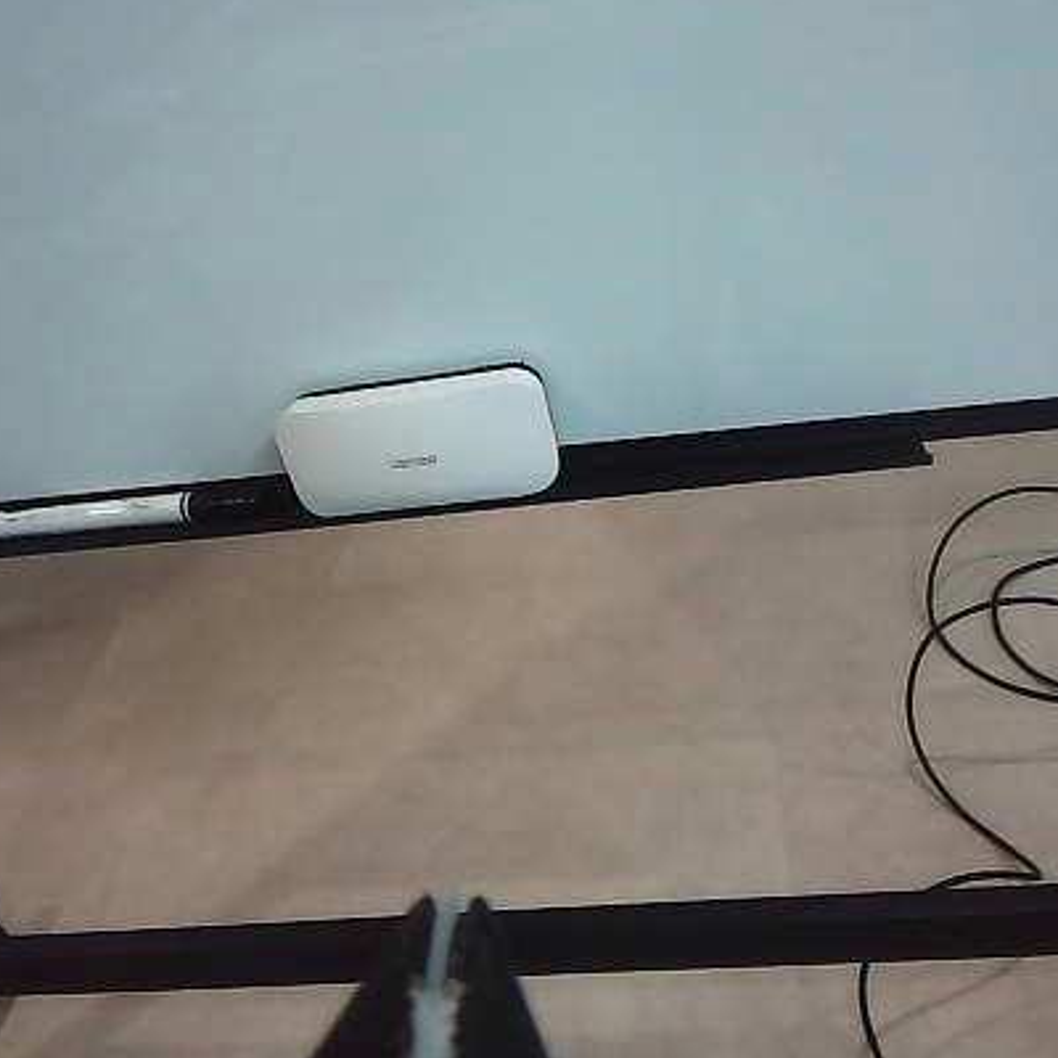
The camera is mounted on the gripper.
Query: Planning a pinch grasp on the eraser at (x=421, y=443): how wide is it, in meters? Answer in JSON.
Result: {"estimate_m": 0.060}
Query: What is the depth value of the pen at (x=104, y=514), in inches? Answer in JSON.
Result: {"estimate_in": 23.9}
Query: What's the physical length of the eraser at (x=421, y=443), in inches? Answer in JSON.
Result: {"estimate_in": 5.2}
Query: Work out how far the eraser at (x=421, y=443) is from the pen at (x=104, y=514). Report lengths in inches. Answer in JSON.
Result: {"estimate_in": 7.1}
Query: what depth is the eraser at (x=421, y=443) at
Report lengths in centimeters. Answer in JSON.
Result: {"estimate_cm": 54.7}
